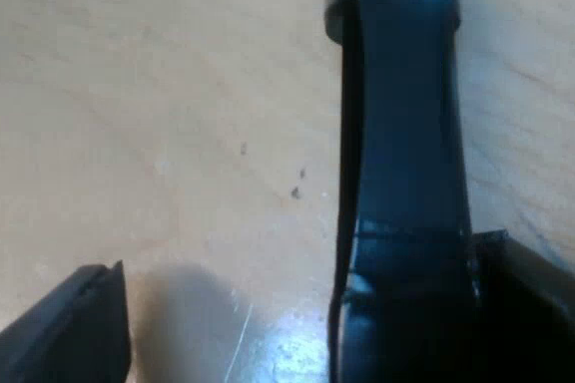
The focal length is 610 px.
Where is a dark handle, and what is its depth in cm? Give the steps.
Pixel: (401, 314)
Opposite edges: (340, 183), (464, 186)
Span in the image = √((464 - 340)² + (186 - 183)²) = 124 px
True span ≈ 2.1 cm
Depth = focal length · true span / span in the image = 610 · 2.1 / 124 = 10.3 cm
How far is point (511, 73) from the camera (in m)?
0.14
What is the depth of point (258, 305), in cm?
13.2
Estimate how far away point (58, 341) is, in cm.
8.5
